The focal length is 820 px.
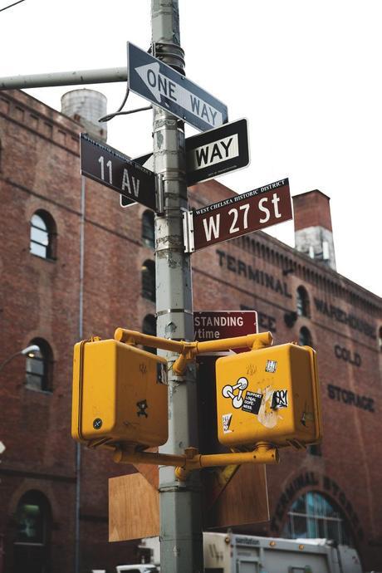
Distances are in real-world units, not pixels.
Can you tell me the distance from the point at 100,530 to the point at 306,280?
20.3 meters

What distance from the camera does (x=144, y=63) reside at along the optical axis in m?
5.46

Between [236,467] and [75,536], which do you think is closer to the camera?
[236,467]

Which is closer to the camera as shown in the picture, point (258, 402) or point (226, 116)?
point (258, 402)

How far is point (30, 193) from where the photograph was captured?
2692cm

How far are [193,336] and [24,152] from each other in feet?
75.9

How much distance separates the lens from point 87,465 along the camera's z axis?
85.6ft

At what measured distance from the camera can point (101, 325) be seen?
92.5 feet

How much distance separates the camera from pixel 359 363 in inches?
1772

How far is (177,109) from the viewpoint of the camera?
560cm

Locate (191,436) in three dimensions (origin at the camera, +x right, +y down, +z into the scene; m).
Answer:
(0.00, 0.84, 4.61)

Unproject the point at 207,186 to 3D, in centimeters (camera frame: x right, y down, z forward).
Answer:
(75, -463, 3809)

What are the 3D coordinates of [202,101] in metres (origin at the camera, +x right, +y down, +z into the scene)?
(0.08, -1.33, 5.91)

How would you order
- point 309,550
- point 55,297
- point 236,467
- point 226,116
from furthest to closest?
point 55,297 → point 309,550 → point 226,116 → point 236,467

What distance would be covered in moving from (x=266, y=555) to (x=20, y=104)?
1623cm

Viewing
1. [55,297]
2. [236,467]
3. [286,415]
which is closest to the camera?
[286,415]

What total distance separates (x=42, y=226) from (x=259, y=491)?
76.6ft

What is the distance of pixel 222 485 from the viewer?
4.75 metres

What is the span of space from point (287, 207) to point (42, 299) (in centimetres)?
2160

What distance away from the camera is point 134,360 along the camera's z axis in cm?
413

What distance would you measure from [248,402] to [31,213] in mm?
23466

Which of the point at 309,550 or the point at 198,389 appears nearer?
the point at 198,389

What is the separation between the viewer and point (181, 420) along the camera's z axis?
4.65 m
